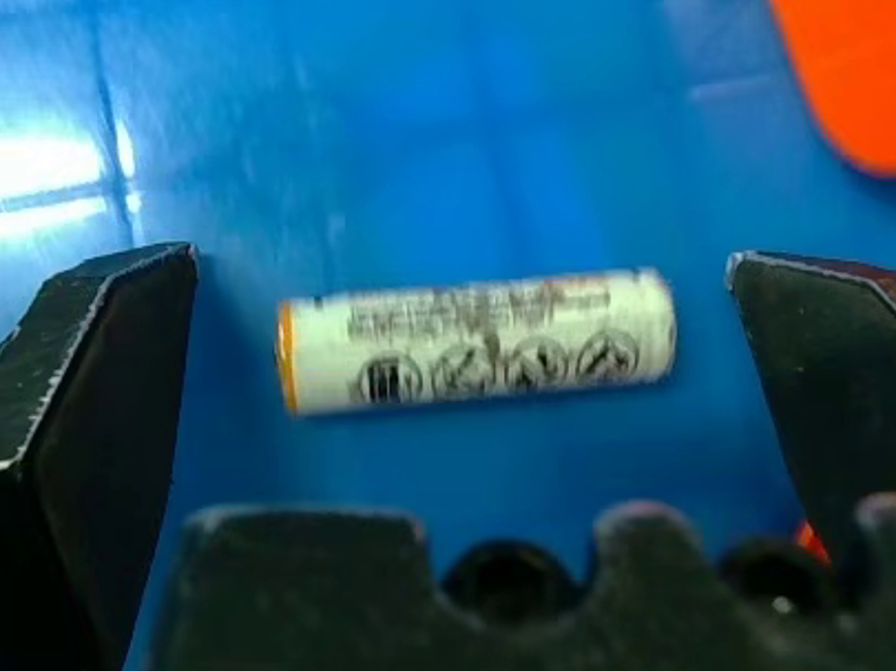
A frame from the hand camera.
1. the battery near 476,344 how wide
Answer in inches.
0.5 in
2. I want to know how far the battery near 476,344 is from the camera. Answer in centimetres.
9.5 cm
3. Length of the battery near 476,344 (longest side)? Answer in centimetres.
4.4 cm
